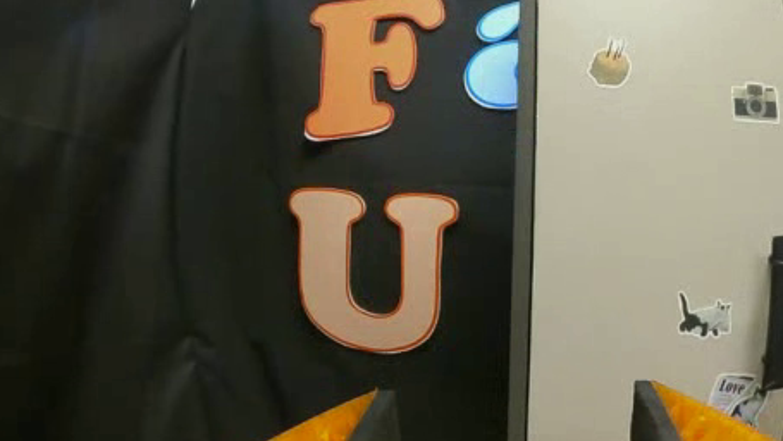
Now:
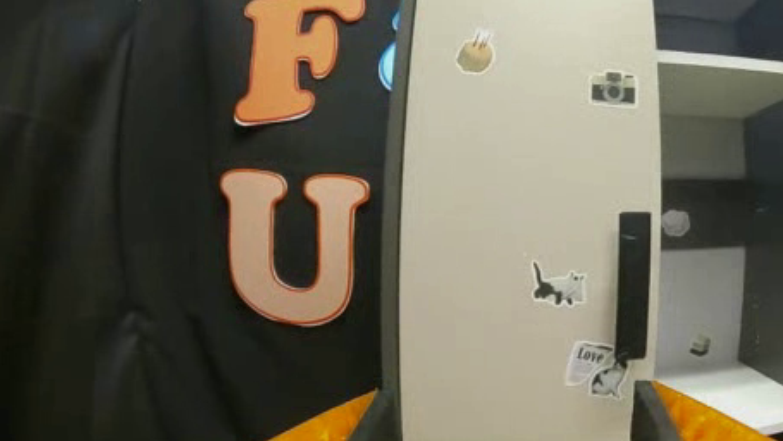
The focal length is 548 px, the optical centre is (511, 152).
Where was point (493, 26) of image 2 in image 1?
[624, 34]
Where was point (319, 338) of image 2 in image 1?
[400, 366]
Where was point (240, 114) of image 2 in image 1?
[310, 129]
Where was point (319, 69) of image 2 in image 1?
[397, 81]
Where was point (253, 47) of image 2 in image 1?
[322, 57]
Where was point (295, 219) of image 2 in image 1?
[375, 241]
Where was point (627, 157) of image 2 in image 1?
[773, 177]
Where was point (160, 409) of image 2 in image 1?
[220, 434]
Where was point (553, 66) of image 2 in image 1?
[691, 78]
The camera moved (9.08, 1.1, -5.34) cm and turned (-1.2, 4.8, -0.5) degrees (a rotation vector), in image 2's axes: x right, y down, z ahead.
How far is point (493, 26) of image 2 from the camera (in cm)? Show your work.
In image 1: (624, 34)
Lens distortion: too large to triangulate
Depth by eye ≈ 59.4 cm
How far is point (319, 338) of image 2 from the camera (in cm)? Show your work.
In image 1: (400, 366)
Lens distortion: too large to triangulate
Depth by eye ≈ 112.3 cm
